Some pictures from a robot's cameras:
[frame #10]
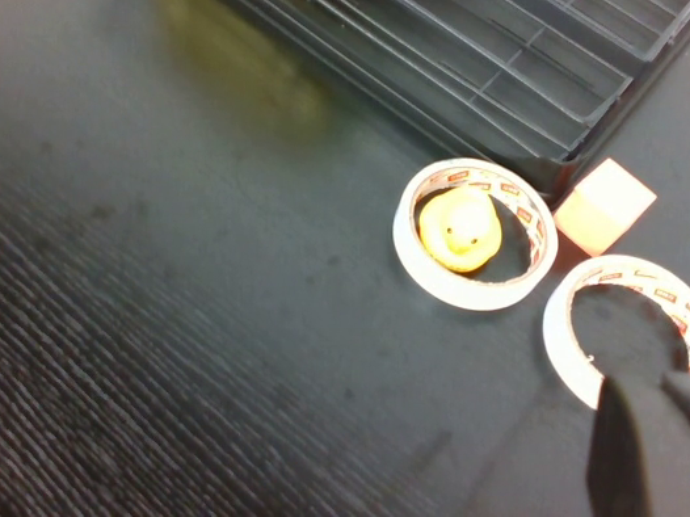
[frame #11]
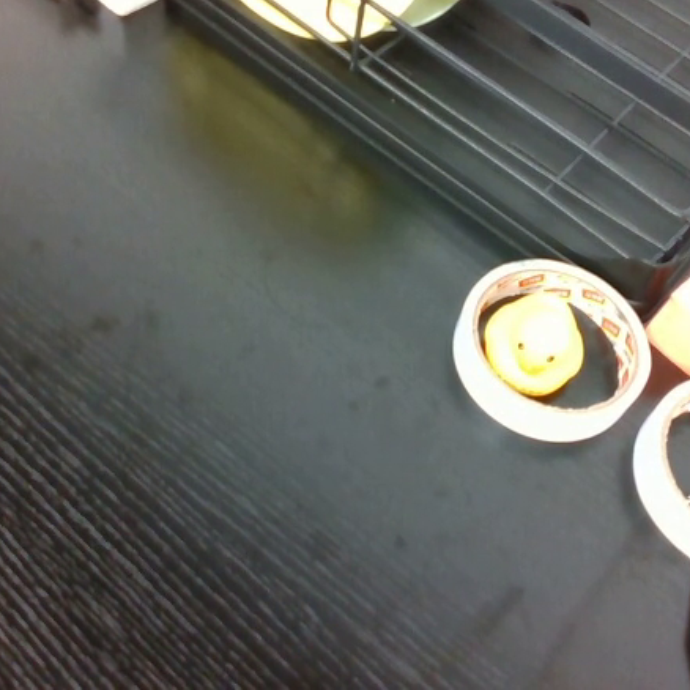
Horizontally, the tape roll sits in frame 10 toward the right.
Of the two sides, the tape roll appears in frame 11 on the right.
